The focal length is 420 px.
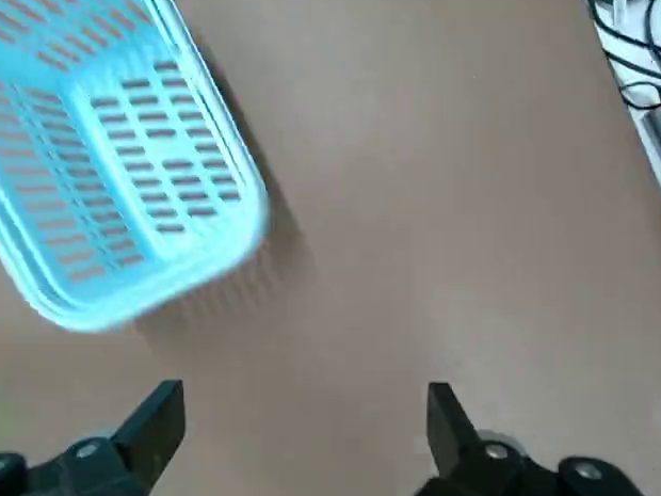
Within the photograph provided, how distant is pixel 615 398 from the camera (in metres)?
0.52

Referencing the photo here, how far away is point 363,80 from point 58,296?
0.40m

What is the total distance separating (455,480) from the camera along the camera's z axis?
0.08 meters

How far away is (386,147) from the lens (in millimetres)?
501

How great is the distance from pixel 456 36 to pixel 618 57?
182mm

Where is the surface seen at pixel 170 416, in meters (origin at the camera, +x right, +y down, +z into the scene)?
(-0.050, 0.053, 0.128)

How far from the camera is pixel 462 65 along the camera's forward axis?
0.48 metres

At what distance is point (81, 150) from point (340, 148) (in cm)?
31.2

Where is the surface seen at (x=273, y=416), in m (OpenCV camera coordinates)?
(-0.077, 0.229, 0.557)

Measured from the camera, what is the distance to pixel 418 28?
48.2cm

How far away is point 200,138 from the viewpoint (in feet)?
1.69

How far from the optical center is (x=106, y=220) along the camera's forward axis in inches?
18.82

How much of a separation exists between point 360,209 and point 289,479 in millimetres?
385

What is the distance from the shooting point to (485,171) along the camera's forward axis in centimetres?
49.6

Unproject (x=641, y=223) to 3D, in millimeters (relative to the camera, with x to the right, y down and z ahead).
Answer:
(371, -29, 490)

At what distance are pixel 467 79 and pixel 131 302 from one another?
435 mm

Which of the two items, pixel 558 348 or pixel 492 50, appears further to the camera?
pixel 558 348

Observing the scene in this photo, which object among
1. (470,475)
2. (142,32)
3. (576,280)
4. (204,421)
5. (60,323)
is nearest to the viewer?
(470,475)

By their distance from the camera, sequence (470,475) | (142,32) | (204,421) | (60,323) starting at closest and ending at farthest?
(470,475) < (60,323) < (142,32) < (204,421)

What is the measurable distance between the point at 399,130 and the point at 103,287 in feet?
1.22

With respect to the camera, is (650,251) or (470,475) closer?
(470,475)

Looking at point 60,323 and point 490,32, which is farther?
point 490,32

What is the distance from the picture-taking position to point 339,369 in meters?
0.54
